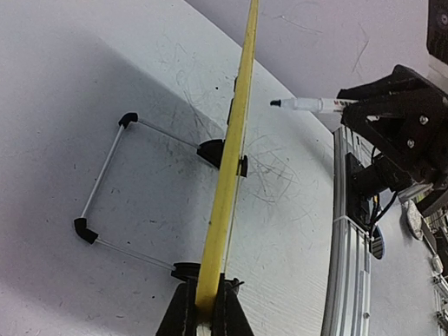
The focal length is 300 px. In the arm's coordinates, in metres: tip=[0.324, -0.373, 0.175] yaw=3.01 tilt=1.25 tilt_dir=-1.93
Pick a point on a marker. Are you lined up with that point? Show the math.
Marker: at (323, 106)
Spot straight below the gripper: (92, 322)
Gap right in the image ≈ 0.074 m
Gap up in the image ≈ 0.118 m
Image right, in the arm's axes = (cos(yaw), sin(yaw)) = (cos(3.01), sin(3.01)) = (-0.991, 0.131)
Image up, in the arm's axes = (-sin(yaw), cos(yaw)) = (-0.131, -0.991)
Move = gap right * image right + gap up * image up = 0.074 * (-0.991, 0.131) + 0.118 * (-0.131, -0.991) = (-0.089, -0.107) m
Goal = tip + move = (0.324, -0.373) + (-0.089, -0.107) = (0.235, -0.480) m
Length of the move = sqrt((-0.089)^2 + (-0.107)^2) = 0.139 m
Lined up (within 0.02 m)? 0.139 >= 0.02, so no
